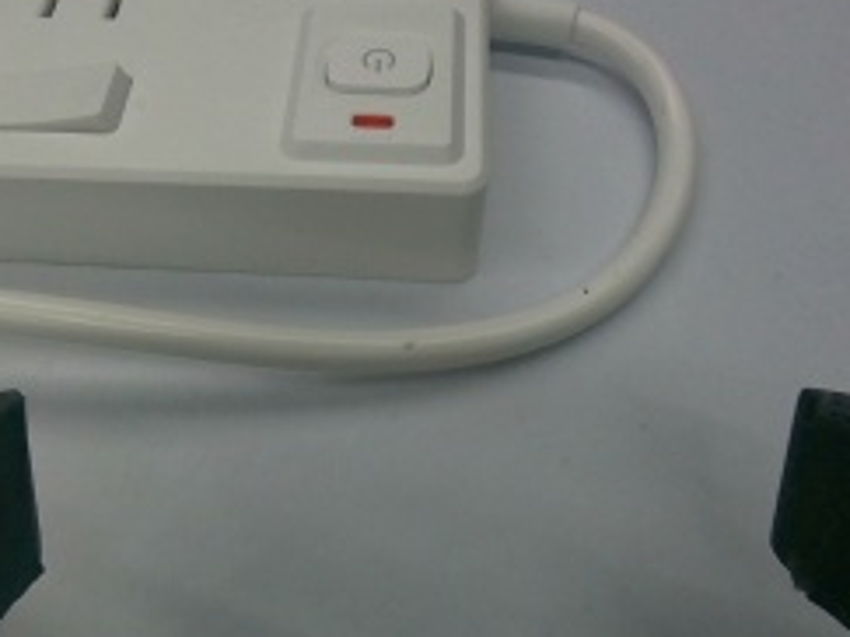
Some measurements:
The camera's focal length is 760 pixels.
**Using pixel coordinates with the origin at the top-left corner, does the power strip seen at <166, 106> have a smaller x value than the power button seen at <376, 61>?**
yes

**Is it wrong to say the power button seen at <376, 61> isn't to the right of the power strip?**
yes

